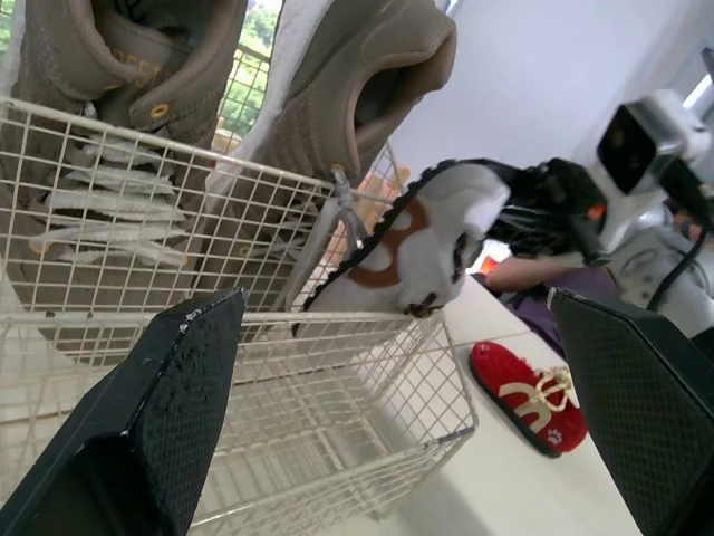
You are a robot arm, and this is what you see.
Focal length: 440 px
In this picture, how far from the camera is the point at 613,459? Measure in centimeters. Answer: 7.8 centimeters
How far does the camera sit from the point at 227,56? Measure in centimeters. Answer: 17.9 centimeters
how far away is the point at 102,94 from the camera in this shot
Measure in centimeters. Answer: 16.2 centimeters
How far is the point at 102,94 from the point at 128,88? Measure in centimeters. Answer: 1.0 centimeters
Which is closer to where the photo was taken from, the point at 540,399 or the point at 153,152? Answer: the point at 153,152
quick q: the point at 128,88 under 40 centimeters from the cam? Answer yes or no. Answer: yes
Tell me the distance between the camera and the point at 70,283. Measure in centimeters. Answer: 19.9 centimeters
